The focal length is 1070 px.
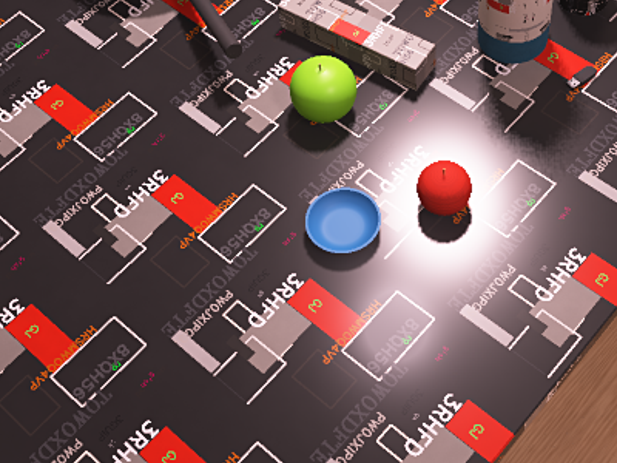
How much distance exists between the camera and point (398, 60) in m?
1.27

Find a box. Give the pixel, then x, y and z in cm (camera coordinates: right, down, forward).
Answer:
(357, 36), at (5.9, -23.9, 130.1)

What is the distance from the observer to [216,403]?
1.12 m

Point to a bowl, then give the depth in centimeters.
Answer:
[343, 219], 121.4 centimeters

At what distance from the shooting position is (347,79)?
1243mm

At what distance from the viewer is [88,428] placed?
3.692 feet

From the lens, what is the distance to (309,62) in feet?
4.10

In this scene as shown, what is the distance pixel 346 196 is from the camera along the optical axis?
1221 millimetres
